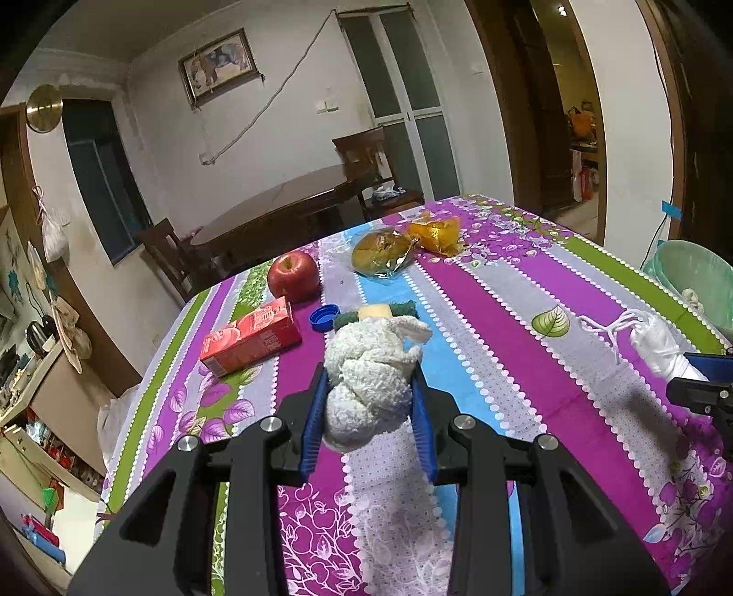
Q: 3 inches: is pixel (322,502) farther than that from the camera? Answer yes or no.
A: Yes.
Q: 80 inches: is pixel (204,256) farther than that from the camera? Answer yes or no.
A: No.
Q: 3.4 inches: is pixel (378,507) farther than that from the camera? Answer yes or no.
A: Yes.
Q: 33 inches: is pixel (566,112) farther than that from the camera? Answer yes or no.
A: Yes.
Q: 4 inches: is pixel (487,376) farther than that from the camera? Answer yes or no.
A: Yes.
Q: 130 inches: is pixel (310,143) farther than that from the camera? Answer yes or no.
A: No.
